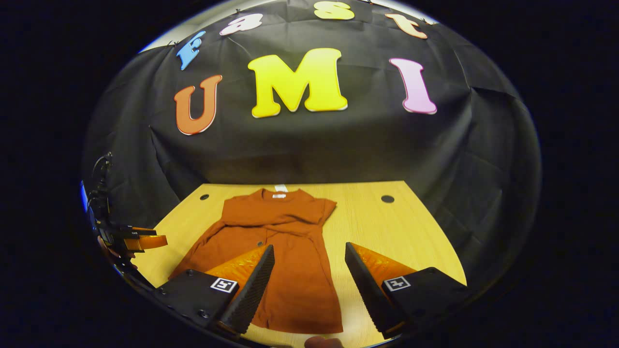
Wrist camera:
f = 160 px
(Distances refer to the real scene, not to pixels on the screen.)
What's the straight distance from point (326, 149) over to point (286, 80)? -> About 34.1 cm apart.
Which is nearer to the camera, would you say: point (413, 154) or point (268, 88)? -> That's point (268, 88).
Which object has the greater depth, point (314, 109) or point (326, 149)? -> Point (326, 149), by depth.
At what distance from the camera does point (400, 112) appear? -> About 47.9 cm from the camera.
